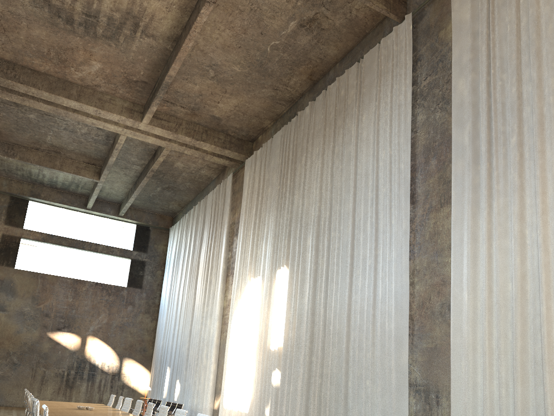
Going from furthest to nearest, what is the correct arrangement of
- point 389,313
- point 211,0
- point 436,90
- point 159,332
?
point 159,332, point 211,0, point 436,90, point 389,313

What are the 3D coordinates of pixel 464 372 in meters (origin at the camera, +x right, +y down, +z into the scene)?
(2.60, 2.27, 6.53)

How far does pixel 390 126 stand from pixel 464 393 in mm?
5186

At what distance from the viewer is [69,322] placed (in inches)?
824

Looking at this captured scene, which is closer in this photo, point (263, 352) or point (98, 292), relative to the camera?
point (263, 352)

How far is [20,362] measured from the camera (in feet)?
64.2

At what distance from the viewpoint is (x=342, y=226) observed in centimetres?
1018

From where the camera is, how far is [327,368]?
939 centimetres

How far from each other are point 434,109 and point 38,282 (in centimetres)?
1838

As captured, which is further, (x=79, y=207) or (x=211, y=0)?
(x=79, y=207)

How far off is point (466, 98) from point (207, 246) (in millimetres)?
11841

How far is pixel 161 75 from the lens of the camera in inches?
530

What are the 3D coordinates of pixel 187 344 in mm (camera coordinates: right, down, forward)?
(-3266, 4943, 17278)

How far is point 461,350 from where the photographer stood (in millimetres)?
6705

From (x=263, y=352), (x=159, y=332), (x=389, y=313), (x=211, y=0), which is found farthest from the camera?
(x=159, y=332)

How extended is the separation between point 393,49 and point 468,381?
22.0 ft

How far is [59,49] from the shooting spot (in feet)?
42.9

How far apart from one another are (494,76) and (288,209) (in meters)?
6.24

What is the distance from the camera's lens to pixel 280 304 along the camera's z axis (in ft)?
38.8

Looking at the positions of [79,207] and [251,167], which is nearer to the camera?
[251,167]

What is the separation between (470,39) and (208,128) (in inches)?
370

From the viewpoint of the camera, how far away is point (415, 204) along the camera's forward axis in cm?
866

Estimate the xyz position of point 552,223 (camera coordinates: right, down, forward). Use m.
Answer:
(3.41, 0.19, 6.08)
